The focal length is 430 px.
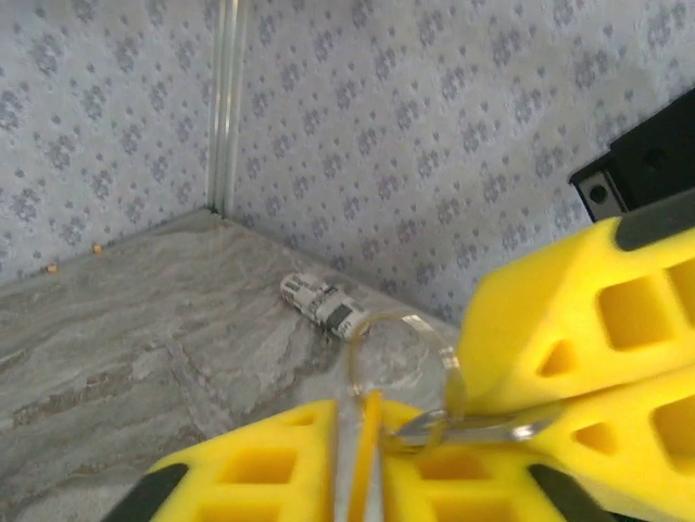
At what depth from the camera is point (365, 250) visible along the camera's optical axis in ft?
2.745

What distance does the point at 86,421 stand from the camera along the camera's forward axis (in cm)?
44.7

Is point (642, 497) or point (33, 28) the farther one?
point (33, 28)

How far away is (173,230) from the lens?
795 millimetres

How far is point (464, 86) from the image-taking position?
2.107 feet

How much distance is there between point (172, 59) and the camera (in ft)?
2.309

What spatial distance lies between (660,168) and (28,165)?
27.74 inches

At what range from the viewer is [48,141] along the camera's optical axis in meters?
0.584

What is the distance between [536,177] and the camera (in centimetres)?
64.4

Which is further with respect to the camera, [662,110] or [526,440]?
[662,110]

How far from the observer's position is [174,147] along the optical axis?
0.787 meters

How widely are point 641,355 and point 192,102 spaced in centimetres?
85.1

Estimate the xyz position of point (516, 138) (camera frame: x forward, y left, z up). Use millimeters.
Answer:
(637, -246, 185)

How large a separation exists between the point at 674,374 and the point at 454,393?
0.109ft

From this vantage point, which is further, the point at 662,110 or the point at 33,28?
the point at 33,28

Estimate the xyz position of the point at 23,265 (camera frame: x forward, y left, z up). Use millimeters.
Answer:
(619, 484, -6)

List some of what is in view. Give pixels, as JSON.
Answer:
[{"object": "thin yellow-orange strip", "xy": [369, 452]}, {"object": "thin wire keyring", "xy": [405, 352]}]

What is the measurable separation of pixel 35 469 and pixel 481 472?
48.8 cm
